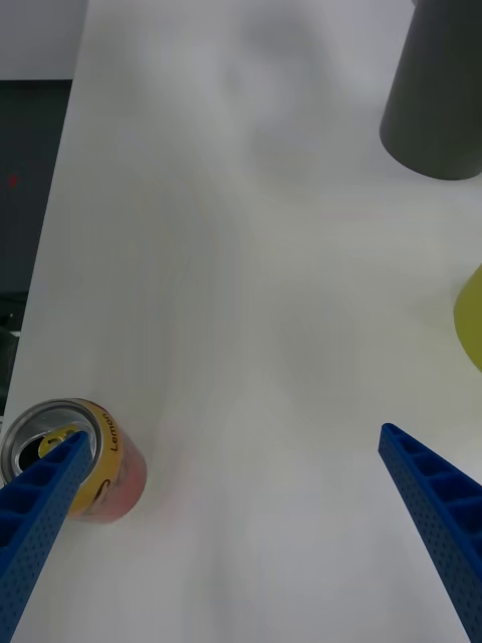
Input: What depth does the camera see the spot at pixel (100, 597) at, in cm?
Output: ~27.6 cm
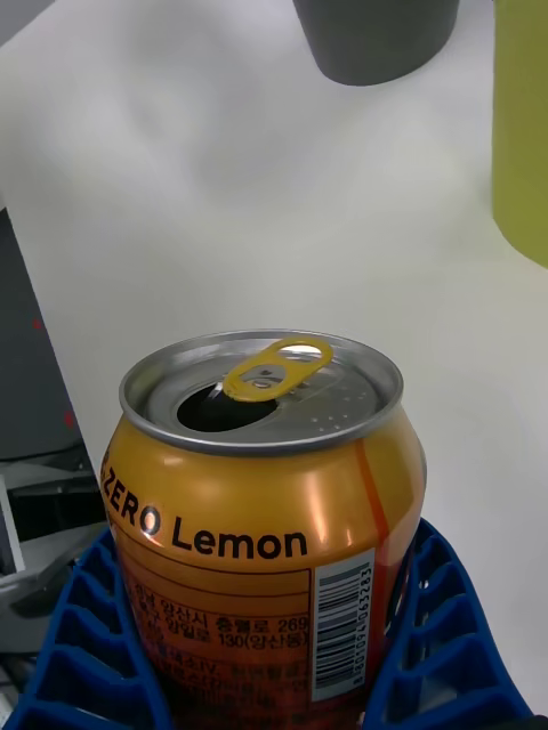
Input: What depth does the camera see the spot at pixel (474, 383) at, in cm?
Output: ~35.8 cm
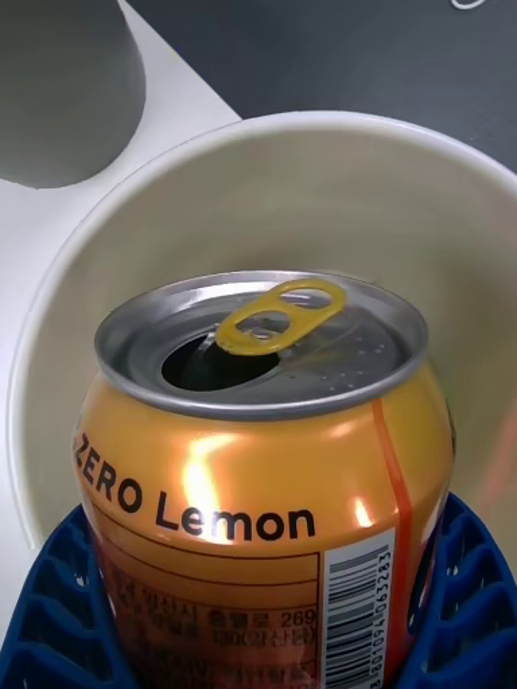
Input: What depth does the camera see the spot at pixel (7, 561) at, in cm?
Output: ~44.3 cm
